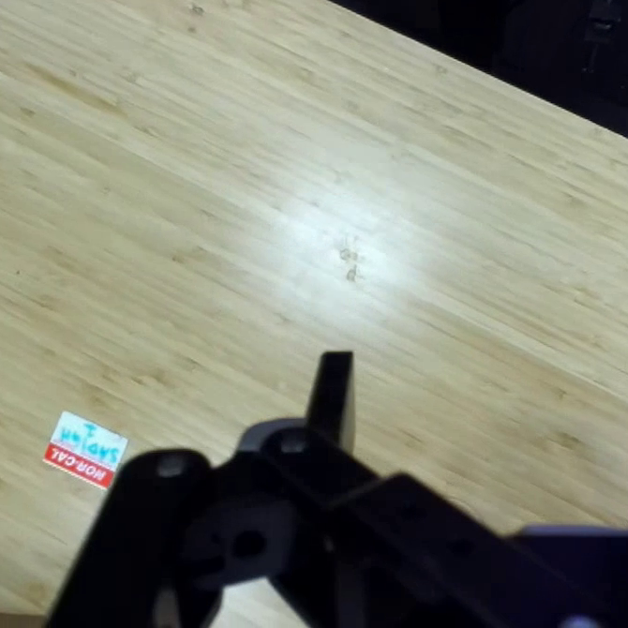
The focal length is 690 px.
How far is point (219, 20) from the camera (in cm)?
47.1
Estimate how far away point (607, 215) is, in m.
0.441
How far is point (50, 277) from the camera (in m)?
0.474
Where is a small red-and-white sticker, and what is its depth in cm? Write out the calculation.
Location: (85, 448)
Edge pixels: (73, 475), (97, 425)
Size in pixels = sqrt((97 - 73)^2 + (475 - 425)^2) = 55 px
Real size ≈ 3.8 cm
Depth = focal length * real size / size in pixels = 690 * 3.8 / 55 = 47.7 cm
